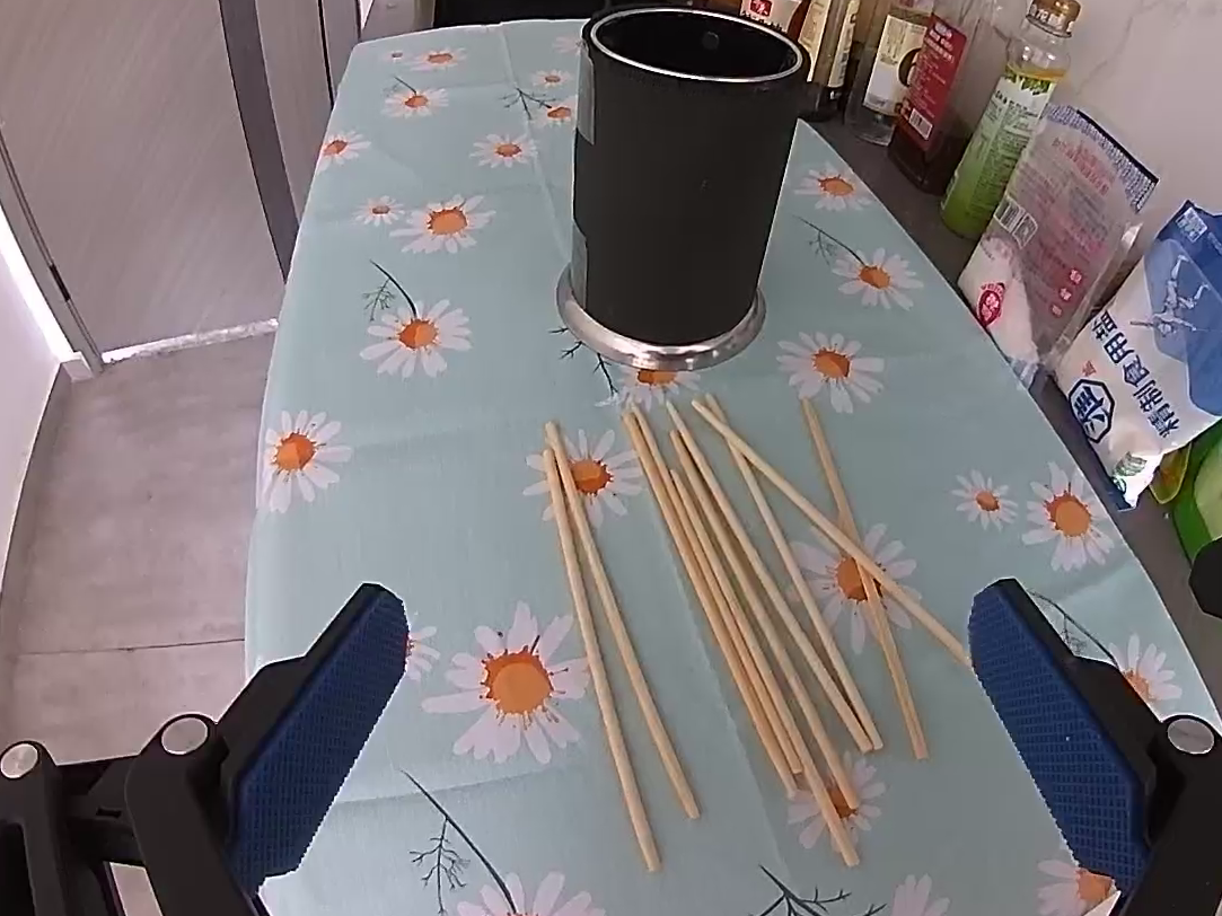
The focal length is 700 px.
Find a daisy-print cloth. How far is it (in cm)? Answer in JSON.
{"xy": [475, 915], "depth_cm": 18.7}
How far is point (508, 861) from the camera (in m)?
0.20
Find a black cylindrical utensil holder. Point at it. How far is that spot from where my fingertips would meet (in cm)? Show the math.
Where the fingertips would meet: at (694, 576), depth ≈ 13.1 cm
Black cylindrical utensil holder: at (688, 100), depth ≈ 26.7 cm
Ahead = object depth − fingertip depth = 26.7 − 13.1 = 13.6 cm
Right of the fingertips ≈ -0.3 cm
Down from the fingertips ≈ -15.5 cm
Distance = √(ahead² + right² + down²) = √(13.6² + (-0.3)² + (-15.5)²) = 20.6 cm
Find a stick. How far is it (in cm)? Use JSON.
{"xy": [556, 487], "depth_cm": 31.4}
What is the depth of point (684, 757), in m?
0.24
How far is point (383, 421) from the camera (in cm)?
32.4
